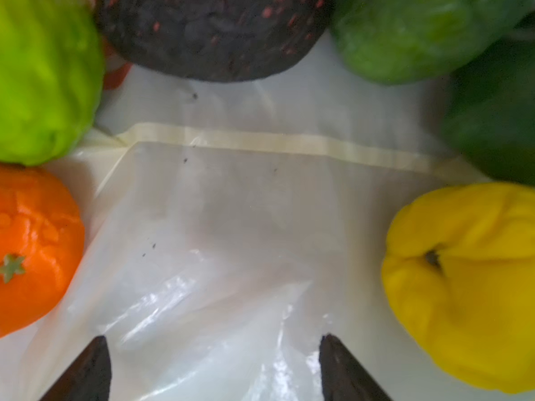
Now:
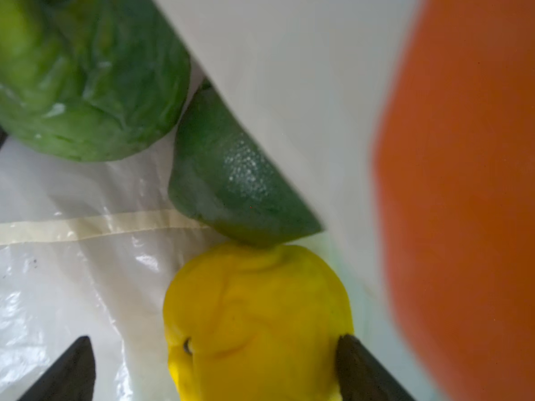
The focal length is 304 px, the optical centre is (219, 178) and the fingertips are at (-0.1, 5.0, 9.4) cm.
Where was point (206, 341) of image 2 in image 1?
[480, 247]
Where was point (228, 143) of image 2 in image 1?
out of view
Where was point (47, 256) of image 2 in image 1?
[289, 167]
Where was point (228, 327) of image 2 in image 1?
[511, 237]
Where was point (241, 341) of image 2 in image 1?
[531, 253]
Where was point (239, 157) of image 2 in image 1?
out of view
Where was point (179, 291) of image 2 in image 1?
[427, 209]
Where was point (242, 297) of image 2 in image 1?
[532, 217]
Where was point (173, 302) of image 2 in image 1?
[412, 220]
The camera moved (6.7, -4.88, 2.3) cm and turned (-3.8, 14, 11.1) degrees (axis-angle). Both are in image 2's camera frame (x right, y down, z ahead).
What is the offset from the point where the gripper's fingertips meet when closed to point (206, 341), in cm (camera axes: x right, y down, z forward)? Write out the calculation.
In image 1: (480, 247)
Lens distortion: small
With the camera's turn undone = (480, 247) rotated by (3.8, -14, -11.1) degrees = (375, 181)
Shift in x = 375 − 206 = 169 px
Pixels from centre = 375 − 219 = 156 px
Depth = (focal length × move right − pixels from centre × move ahead) ÷ shift = (304 × 6.7 − 156 × 2.3) ÷ 169 = (2036.8 − 358.8) ÷ 169 = 1678 ÷ 169 = 9.9 cm
Right of the camera ≈ -0.5 cm
Down from the camera ≈ 5.0 cm
Offset = (right, down, depth) − fingertips = (-0.5, 5.0, 9.9) − (-0.1, 5.0, 9.4) = (-0.4, 0.0, 0.5) cm
Between the fingers? yes
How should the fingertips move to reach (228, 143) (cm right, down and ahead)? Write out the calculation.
In image 1: out of view, so can't triangulate
Depth by eye ≈ 8.6 cm
Right of the camera = (x − centre x) × depth ÷ focal length = (228 − 219) × 8.6 ÷ 304 = 0.3 cm
Down from the camera = (y − centre y) × depth ÷ focal length = (143 − 178) × 8.6 ÷ 304 = -1.0 cm
Offset = (right, down, depth) − fingertips = (0.3, -1.0, 8.6) − (-0.1, 5.0, 9.4) = (0.4, -6.0, -0.8) cm
Between the fingers? no
